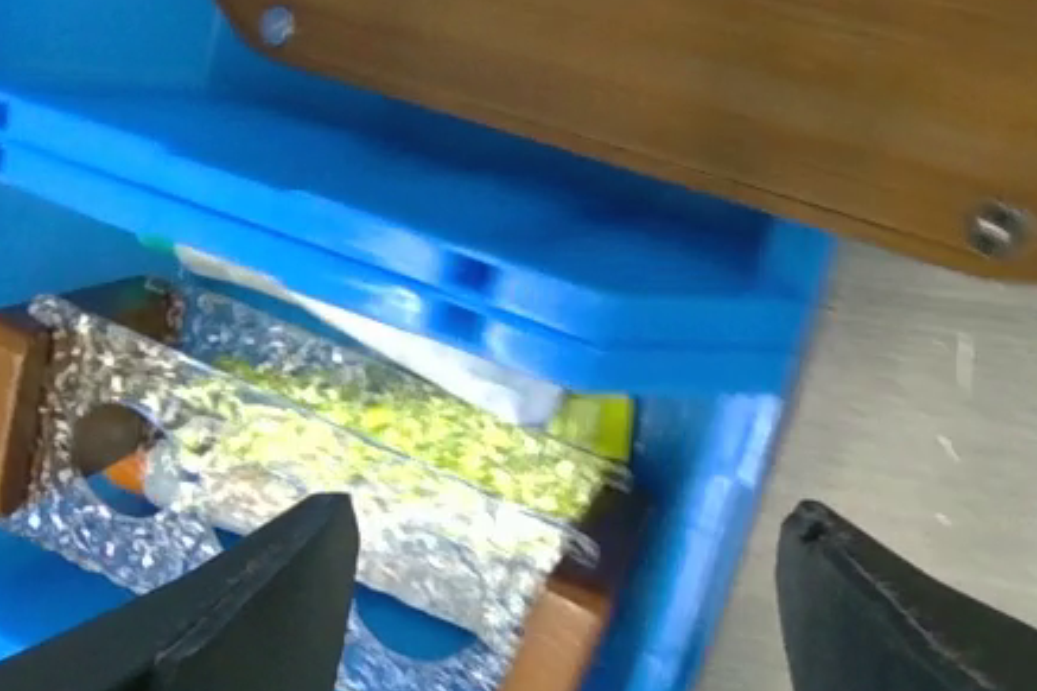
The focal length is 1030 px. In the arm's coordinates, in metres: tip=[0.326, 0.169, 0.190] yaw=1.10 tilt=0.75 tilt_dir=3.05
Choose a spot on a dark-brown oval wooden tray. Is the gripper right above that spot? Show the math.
Dark-brown oval wooden tray: pixel (907, 24)
Going straight down, the gripper lands at: (698, 399)
Gap right in the image ≈ 0.041 m
Gap up in the image ≈ 0.082 m
Image right, in the arm's axes = (cos(yaw), sin(yaw)) = (cos(1.10), sin(1.10)) = (0.454, 0.891)
Image up, in the arm's axes = (-sin(yaw), cos(yaw)) = (-0.891, 0.454)
Move = gap right × image right + gap up × image up = 0.041 × (0.454, 0.891) + 0.082 × (-0.891, 0.454) = (-0.054, 0.074) m
New position = tip + move = (0.326, 0.169) + (-0.054, 0.074) = (0.272, 0.243) m
Length of the move = √((-0.054)² + 0.074²) = 0.092 m
Lined up (within 0.02 m)? 0.092 ≥ 0.02, so no
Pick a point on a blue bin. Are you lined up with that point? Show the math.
Blue bin: pixel (62, 46)
Going straight down, the gripper lands at: (698, 399)
Gap right in the image ≈ -0.188 m
Gap up in the image ≈ 0.088 m
Image right, in the arm's axes = (cos(yaw), sin(yaw)) = (cos(1.10), sin(1.10)) = (0.454, 0.891)
Image up, in the arm's axes = (-sin(yaw), cos(yaw)) = (-0.891, 0.454)
Move = gap right × image right + gap up × image up = -0.188 × (0.454, 0.891) + 0.088 × (-0.891, 0.454) = (-0.164, -0.128) m
New position = tip + move = (0.326, 0.169) + (-0.164, -0.128) = (0.162, 0.041) m
Length of the move = √((-0.164)² + (-0.128)²) = 0.208 m
Lined up (within 0.02 m)? 0.208 ≥ 0.02, so no
